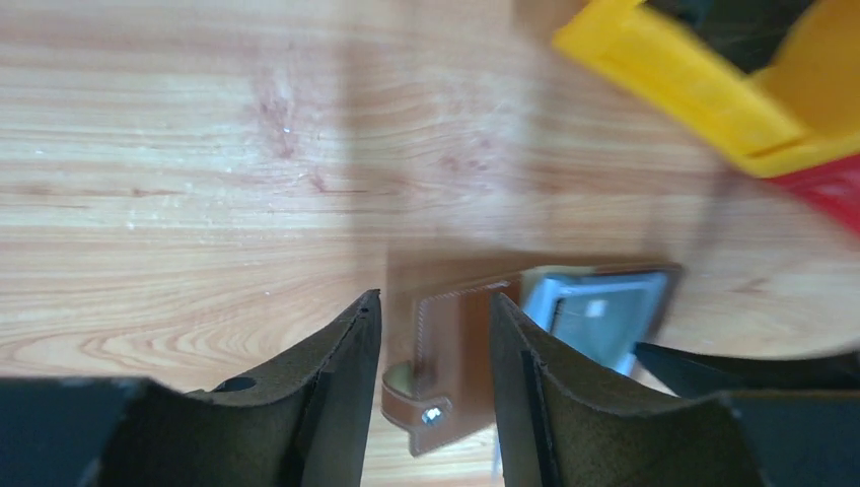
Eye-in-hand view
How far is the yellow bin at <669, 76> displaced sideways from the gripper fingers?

Measured left/right from the fingertips, the yellow bin at <669, 76> sits 3.4 inches right.

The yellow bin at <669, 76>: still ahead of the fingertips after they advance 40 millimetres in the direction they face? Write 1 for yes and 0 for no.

1

